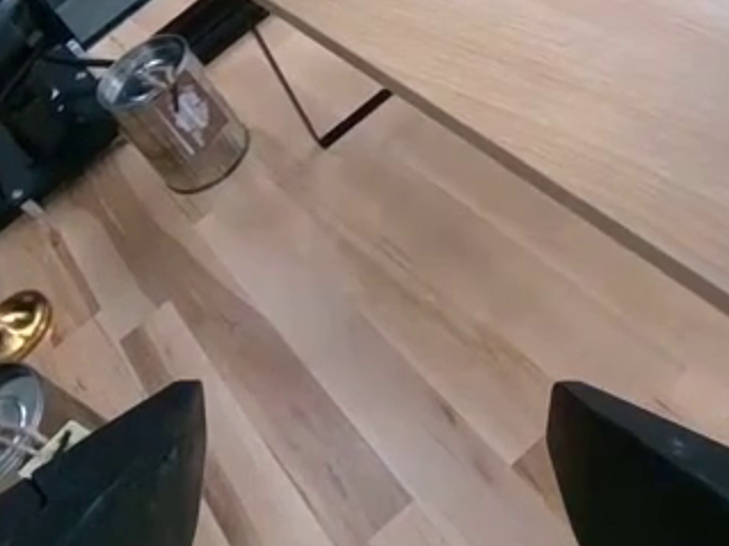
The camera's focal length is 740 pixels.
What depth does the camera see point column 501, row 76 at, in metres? 0.283 m
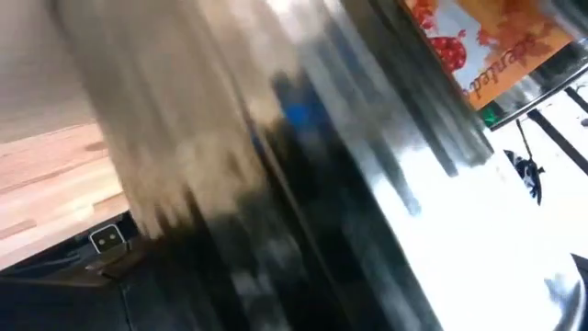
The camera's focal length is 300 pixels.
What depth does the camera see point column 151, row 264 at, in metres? 0.069 m
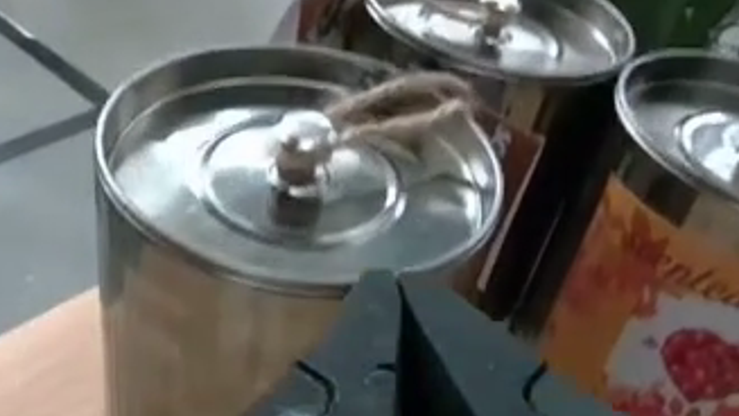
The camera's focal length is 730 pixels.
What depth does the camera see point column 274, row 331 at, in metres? 0.123 m
